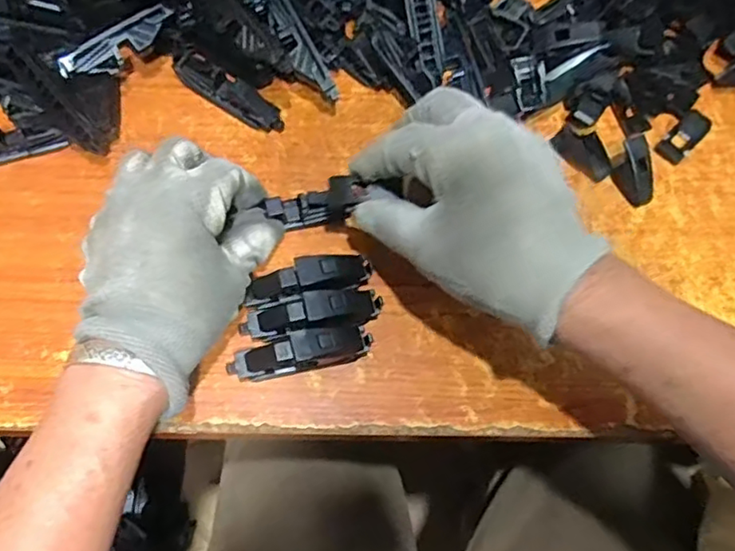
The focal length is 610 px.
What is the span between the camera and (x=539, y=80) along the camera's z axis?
42.5cm

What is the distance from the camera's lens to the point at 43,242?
1.169ft

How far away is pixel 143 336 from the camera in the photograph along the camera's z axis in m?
0.280

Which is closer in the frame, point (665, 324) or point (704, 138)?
point (665, 324)

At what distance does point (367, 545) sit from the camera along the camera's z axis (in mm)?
416

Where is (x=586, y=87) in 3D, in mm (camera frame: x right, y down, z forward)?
(136, -116, 431)

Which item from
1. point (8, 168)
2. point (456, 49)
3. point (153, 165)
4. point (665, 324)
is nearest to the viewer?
point (665, 324)

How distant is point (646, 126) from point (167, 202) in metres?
0.320

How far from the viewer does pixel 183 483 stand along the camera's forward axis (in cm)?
73.7

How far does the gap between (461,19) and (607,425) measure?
0.274m

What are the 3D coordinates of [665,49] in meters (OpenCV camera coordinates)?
(0.191, -0.144, 0.453)

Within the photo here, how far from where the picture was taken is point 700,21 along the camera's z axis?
1.530 ft

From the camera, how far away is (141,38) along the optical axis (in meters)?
0.386

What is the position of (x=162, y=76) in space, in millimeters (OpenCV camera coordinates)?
(-138, -128, 411)

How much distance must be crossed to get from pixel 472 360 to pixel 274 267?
13.0 centimetres

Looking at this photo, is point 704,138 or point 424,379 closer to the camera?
point 424,379

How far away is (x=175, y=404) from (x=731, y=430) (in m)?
0.250

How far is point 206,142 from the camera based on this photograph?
39.6cm

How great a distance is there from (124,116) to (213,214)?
0.137 metres

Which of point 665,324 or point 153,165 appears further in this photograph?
point 153,165

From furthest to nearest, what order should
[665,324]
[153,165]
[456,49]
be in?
[456,49] → [153,165] → [665,324]

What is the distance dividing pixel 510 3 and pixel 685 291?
0.228 m

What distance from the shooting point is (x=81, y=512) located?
0.254 m
